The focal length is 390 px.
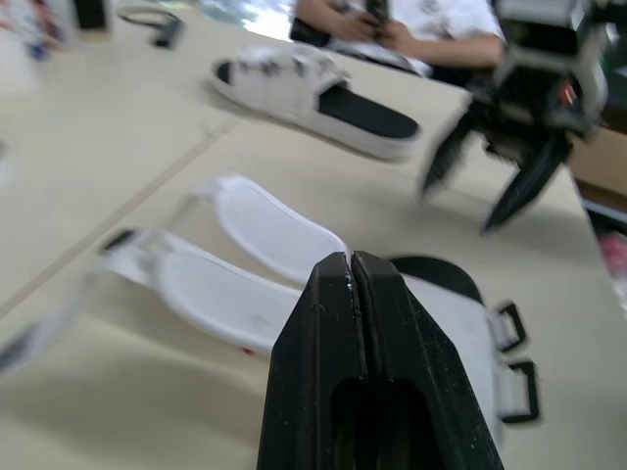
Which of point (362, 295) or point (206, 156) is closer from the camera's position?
point (362, 295)

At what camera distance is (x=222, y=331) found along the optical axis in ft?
0.505

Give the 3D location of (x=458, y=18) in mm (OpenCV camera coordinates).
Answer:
(412, -624, 1094)

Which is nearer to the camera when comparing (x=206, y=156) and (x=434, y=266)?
(x=434, y=266)

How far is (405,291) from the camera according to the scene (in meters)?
0.073

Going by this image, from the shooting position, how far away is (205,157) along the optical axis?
0.359 m

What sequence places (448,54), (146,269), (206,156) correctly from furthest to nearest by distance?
(448,54), (206,156), (146,269)

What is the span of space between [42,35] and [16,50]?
0.079 meters

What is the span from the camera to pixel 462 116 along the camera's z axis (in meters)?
0.258

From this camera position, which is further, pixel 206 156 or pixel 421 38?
pixel 421 38

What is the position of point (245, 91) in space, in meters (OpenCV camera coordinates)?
(-0.076, -0.159, 0.425)

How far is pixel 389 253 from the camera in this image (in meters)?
0.302

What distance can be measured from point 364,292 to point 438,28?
1.234m

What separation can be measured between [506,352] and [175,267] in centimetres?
16.3

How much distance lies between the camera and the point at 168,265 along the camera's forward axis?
16.4cm

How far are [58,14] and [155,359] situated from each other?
0.460 m

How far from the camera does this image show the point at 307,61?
39.6 cm

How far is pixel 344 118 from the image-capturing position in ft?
1.335

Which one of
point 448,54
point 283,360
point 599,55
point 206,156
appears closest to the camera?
point 283,360

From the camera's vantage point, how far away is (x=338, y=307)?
6.8 cm

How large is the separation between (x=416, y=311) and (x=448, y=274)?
0.207 metres

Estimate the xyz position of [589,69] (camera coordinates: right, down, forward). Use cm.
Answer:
(15.4, -9.3, 21.3)
